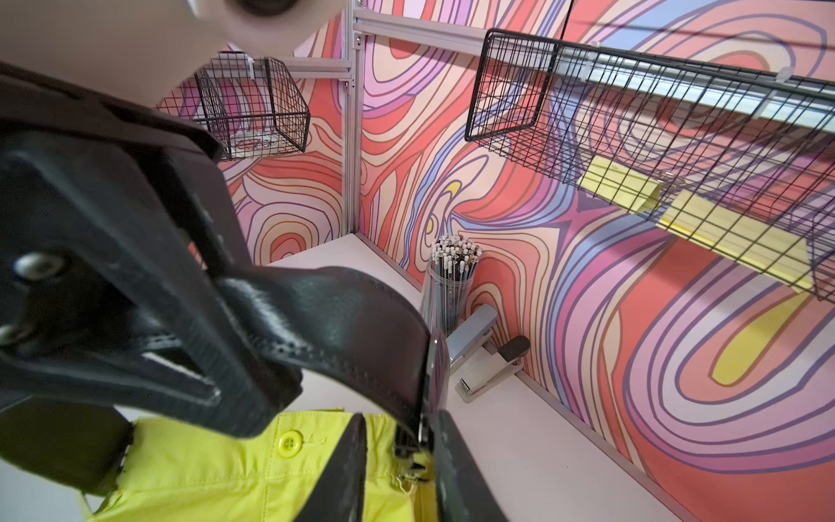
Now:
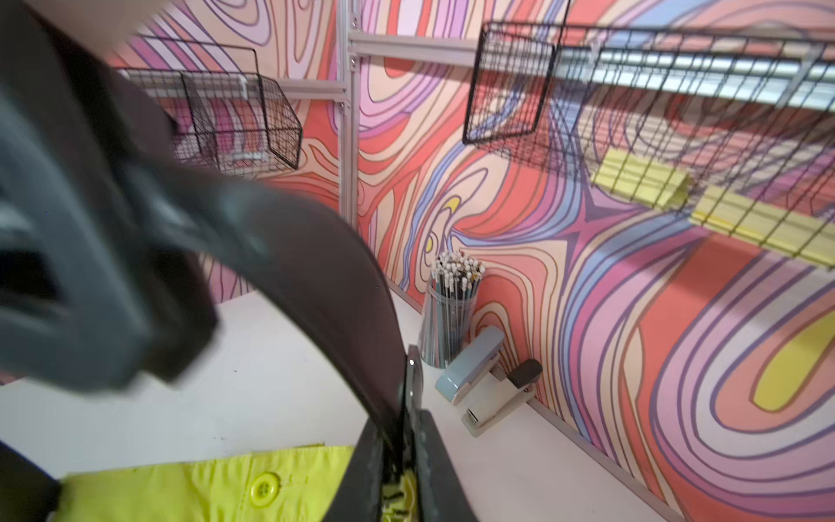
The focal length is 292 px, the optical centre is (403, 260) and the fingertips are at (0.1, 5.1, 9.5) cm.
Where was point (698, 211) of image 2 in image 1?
[664, 217]
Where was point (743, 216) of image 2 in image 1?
[699, 224]
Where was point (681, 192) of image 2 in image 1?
[652, 199]
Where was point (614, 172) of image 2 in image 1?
[598, 178]
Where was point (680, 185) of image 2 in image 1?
[651, 195]
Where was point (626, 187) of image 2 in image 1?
[606, 191]
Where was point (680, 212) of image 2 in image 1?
[650, 217]
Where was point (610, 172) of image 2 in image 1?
[594, 177]
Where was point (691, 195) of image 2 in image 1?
[667, 197]
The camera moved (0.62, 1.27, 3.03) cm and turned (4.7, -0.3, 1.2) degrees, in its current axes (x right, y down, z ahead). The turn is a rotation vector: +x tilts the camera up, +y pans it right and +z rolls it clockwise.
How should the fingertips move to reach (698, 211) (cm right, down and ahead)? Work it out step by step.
Same point in image 1: (664, 217)
Lens distortion: small
With the camera's turn undone = (664, 217) rotated by (-4.7, 0.3, -1.2) degrees = (664, 236)
Shift in x = 664 - 698 = -34 px
Pixels from centre = 664 - 403 = 261 px
Depth = (focal length × move right - pixels from centre × move ahead) / shift = (292 × 0.62 - 261 × 3.03) / (-34) = (181.04 - 790.83) / (-34) = -609.79 / (-34) = 17.9 cm
Right of the camera ≈ 18.1 cm
Down from the camera ≈ -2.8 cm
Offset = (right, down, depth) - fingertips = (18.1, -2.8, 17.9) - (0.1, 5.1, 9.5) = (18.0, -7.9, 8.4) cm
Between the fingers? no
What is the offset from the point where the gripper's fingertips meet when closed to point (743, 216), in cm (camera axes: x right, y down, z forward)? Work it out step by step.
Same point in image 1: (699, 224)
Lens distortion: small
With the camera's turn undone = (699, 224) rotated by (-4.7, 0.3, -1.2) degrees = (699, 242)
Shift in x = 699 - 743 = -44 px
Pixels from centre = 699 - 403 = 296 px
Depth = (focal length × move right - pixels from centre × move ahead) / shift = (292 × 0.62 - 296 × 3.03) / (-44) = (181.04 - 896.88) / (-44) = -715.84 / (-44) = 16.3 cm
Right of the camera ≈ 19.0 cm
Down from the camera ≈ -2.3 cm
Offset = (right, down, depth) - fingertips = (19.0, -2.3, 16.3) - (0.1, 5.1, 9.5) = (18.9, -7.4, 6.8) cm
Between the fingers? no
